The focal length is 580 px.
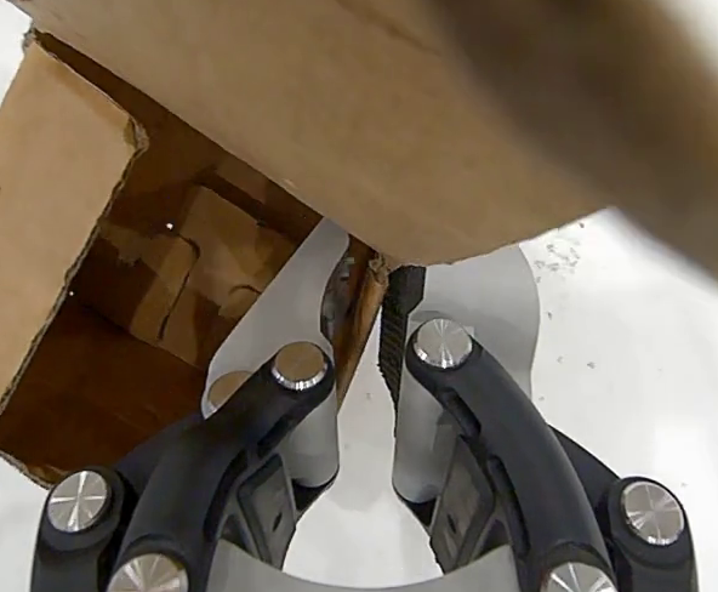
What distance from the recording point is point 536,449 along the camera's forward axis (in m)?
0.08

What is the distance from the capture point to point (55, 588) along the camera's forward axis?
71 mm

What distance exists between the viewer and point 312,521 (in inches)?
7.84

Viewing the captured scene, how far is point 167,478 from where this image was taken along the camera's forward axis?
72 mm

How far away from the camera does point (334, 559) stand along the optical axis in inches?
7.74

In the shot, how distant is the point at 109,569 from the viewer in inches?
2.95

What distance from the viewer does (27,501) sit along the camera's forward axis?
222 millimetres

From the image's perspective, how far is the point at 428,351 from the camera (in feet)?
0.30

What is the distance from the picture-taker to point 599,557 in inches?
2.50
